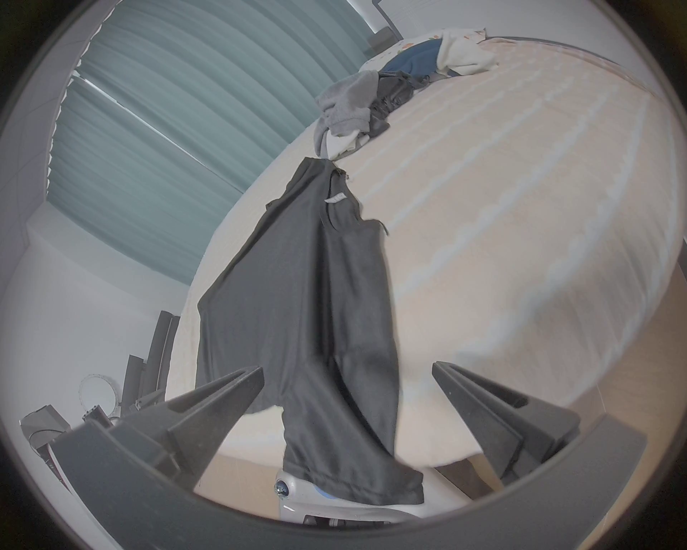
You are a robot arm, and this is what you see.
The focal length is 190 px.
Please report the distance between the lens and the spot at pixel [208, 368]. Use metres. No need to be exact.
0.33 metres

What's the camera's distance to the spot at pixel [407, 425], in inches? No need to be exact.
4 inches

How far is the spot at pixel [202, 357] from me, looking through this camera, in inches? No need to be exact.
15 inches

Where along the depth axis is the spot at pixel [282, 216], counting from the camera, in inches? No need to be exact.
16 inches

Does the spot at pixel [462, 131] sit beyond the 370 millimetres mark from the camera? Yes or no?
no

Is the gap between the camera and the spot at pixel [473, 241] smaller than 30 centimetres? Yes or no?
yes

